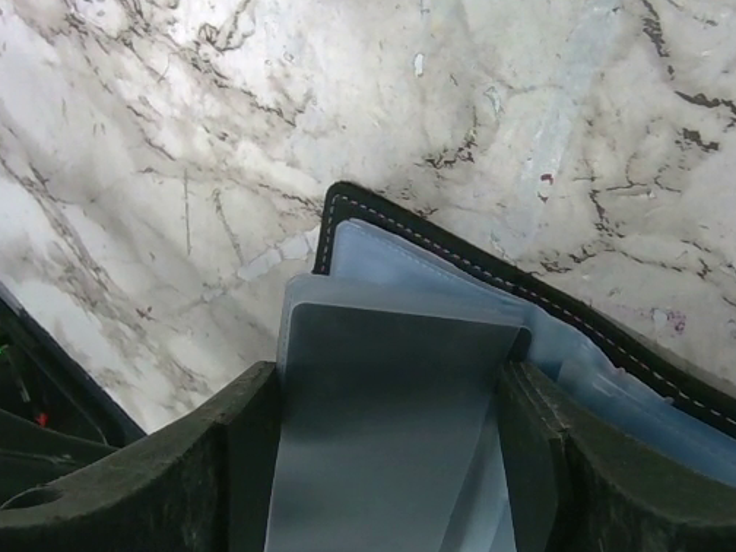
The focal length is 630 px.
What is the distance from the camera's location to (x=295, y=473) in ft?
0.519

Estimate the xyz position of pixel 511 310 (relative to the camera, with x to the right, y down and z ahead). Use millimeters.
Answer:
(33, 8, 141)

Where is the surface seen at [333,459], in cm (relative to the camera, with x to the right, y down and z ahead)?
(-0.8, 4.5, 15.7)

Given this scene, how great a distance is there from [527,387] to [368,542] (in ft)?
0.259

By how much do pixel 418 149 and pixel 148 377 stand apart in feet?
0.646

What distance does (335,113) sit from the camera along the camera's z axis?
0.544 feet

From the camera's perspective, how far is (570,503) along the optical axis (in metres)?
0.083

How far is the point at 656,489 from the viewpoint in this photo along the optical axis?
69 millimetres

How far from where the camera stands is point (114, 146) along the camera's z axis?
9.81 inches

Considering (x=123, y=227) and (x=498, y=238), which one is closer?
(x=498, y=238)

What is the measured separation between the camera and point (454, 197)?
0.485 feet

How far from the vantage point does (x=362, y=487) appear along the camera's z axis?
0.161 meters

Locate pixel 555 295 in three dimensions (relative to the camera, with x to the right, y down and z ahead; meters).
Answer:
(0.041, 0.004, 0.136)

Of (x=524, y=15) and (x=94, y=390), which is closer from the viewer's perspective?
(x=524, y=15)

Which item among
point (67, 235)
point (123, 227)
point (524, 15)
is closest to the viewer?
point (524, 15)

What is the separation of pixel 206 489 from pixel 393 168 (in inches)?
3.66

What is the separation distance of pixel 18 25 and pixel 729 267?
28.2 centimetres

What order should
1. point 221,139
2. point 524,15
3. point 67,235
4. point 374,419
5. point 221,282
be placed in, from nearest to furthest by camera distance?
point 524,15 → point 374,419 → point 221,139 → point 221,282 → point 67,235

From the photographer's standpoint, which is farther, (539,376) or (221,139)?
(221,139)

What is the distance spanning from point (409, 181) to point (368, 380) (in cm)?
4.9

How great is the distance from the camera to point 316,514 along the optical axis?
0.541ft

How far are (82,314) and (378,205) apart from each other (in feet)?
0.719

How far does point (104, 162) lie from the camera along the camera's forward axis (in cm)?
25.8
